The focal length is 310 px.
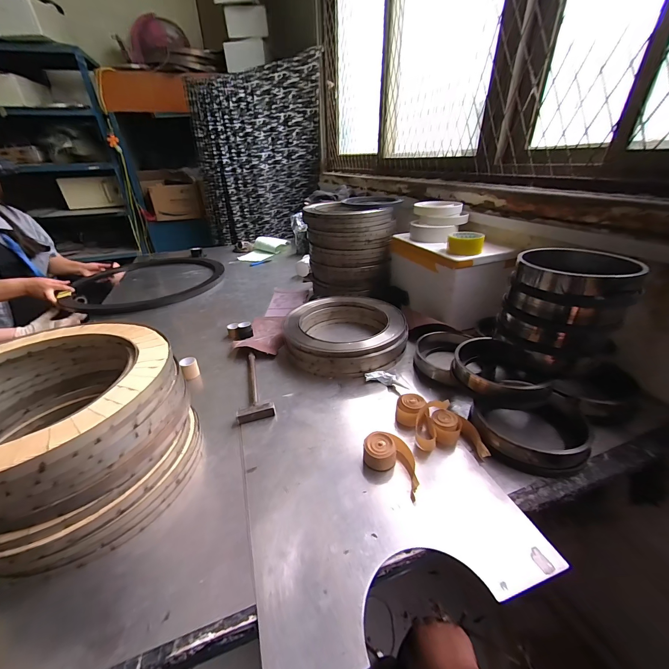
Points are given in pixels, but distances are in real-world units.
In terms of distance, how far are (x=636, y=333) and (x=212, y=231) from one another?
249.6 cm

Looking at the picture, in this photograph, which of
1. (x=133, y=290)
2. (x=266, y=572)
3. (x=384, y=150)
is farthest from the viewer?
(x=384, y=150)

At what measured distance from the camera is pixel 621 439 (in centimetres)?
52.9

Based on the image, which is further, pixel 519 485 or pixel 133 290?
pixel 133 290

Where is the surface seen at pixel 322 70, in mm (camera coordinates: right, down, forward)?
(-75, -1633, 1887)

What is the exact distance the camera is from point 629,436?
21.20 inches

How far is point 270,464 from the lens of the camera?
511 millimetres

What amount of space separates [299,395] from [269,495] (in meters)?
0.230

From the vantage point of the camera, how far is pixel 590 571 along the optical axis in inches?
31.54

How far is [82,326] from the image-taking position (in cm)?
52.0

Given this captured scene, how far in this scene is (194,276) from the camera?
139.6cm

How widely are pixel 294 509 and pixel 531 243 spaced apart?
811 millimetres

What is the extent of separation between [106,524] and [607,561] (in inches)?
42.98

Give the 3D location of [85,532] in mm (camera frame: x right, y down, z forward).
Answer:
(-301, 239, 369)

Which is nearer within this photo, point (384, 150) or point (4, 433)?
point (4, 433)

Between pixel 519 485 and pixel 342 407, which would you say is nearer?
pixel 519 485

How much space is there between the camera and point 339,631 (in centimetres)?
32.6

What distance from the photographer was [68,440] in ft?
0.990

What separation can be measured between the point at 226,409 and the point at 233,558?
295 mm

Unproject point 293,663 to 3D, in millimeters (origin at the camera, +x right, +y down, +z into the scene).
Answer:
(-41, 333, 310)

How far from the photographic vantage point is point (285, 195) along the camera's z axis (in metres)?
2.343

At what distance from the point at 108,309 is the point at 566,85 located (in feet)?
4.901

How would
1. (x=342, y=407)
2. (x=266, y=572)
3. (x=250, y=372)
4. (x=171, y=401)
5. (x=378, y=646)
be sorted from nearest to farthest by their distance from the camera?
(x=266, y=572) → (x=171, y=401) → (x=342, y=407) → (x=250, y=372) → (x=378, y=646)
